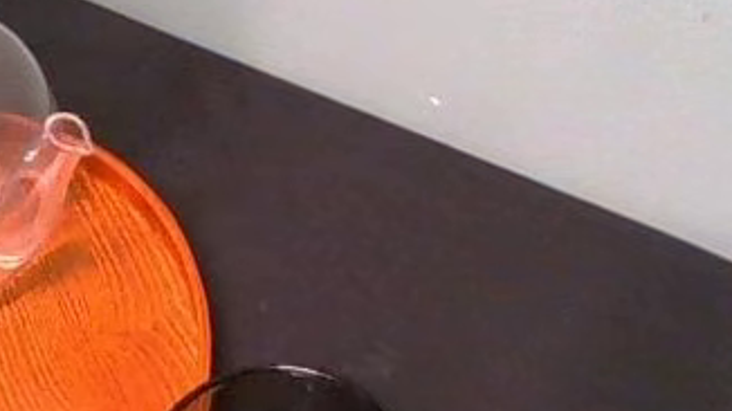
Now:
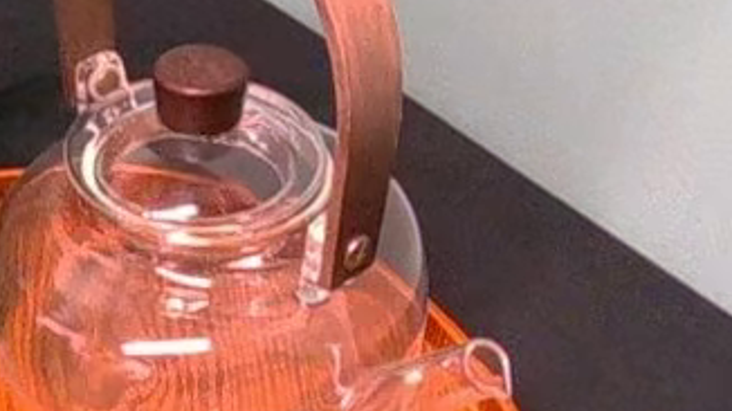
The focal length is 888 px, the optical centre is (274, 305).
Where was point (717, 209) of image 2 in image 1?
[321, 23]
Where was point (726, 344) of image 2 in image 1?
[350, 130]
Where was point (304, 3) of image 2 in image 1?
out of view
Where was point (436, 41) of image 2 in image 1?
out of view
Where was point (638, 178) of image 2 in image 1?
[261, 14]
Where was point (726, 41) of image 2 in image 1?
out of view
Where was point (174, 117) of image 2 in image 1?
out of view
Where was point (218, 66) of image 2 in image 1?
out of view
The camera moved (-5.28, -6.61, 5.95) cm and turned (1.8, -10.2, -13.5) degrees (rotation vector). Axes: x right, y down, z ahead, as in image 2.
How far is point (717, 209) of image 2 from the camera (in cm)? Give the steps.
Same point in image 1: (321, 23)
Lens distortion: small
With the camera's turn undone = (321, 23) rotated by (-1.8, 10.2, 13.5) degrees = (544, 83)
Disparity in x = 544 - 717 = -173 px
Pixels from centre = 544 - 274 = 270 px
Depth = (focal length × move right - pixels from centre × move ahead) / disparity = (888 × (-5.28) - 270 × 5.95) / (-173) = (-4688.64 - 1606.5) / (-173) = -6295.14 / (-173) = 36.4 cm
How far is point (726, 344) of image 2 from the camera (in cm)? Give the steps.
Same point in image 1: (350, 130)
Lens distortion: small
With the camera's turn undone = (350, 130) rotated by (-1.8, 10.2, 13.5) degrees = (548, 195)
Disparity in x = 548 - 726 = -178 px
Pixels from centre = 548 - 274 = 274 px
Depth = (focal length × move right - pixels from centre × move ahead) / disparity = (888 × (-5.28) - 274 × 5.95) / (-178) = (-4688.64 - 1630.3) / (-178) = -6318.94 / (-178) = 35.5 cm
